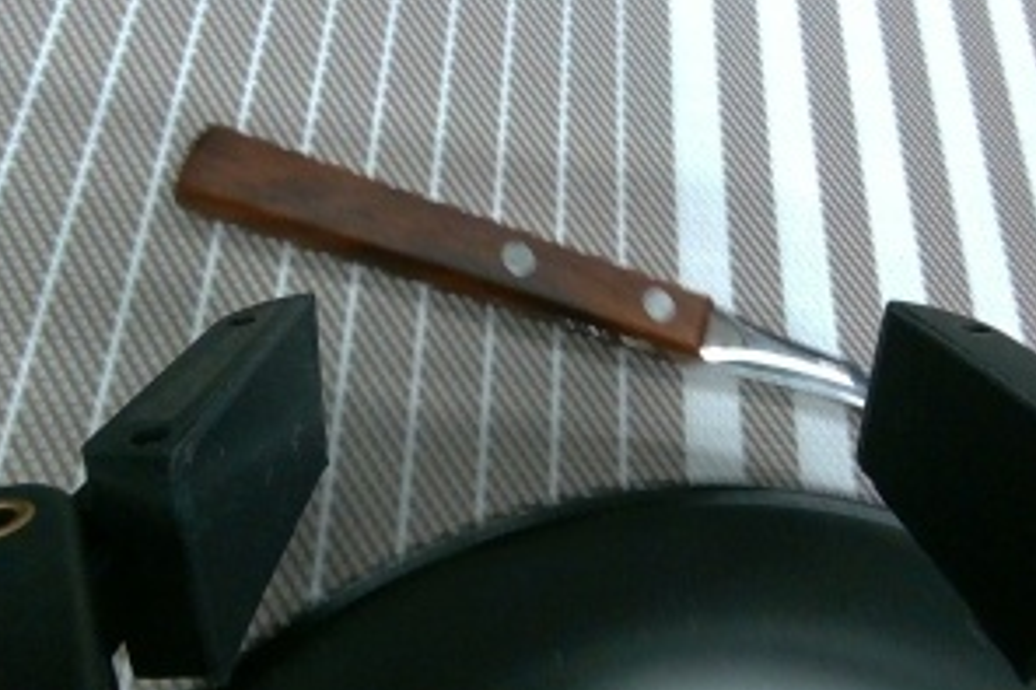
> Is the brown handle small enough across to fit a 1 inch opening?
yep
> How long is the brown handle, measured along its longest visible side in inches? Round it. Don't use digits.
four inches
